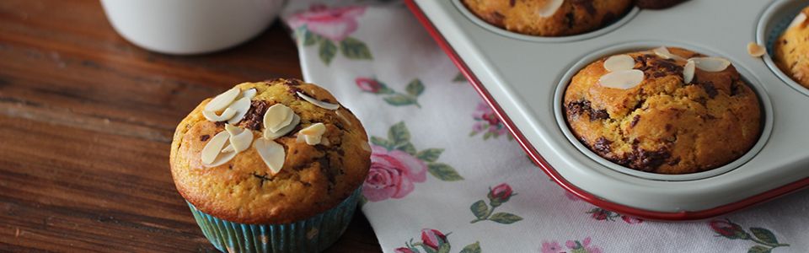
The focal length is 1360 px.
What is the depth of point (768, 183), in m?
0.466
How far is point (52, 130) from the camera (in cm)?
53.9
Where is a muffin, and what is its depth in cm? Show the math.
Pixel: (663, 111)
Opposite edges: (564, 101), (759, 120)
Span in the image = √((759 - 564)² + (120 - 101)²) = 196 px
Actual span ≈ 6.9 cm
Distance = focal length · actual span / span in the image = 1360 · 6.9 / 196 = 47.9 cm
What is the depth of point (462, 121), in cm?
54.9
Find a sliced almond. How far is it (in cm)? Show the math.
Pixel: (622, 79)
Opposite edges: (598, 82), (643, 77)
Span in the image = √((643 - 598)² + (82 - 77)²) = 45 px
Actual span ≈ 1.6 cm
Distance = focal length · actual span / span in the image = 1360 · 1.6 / 45 = 48.4 cm
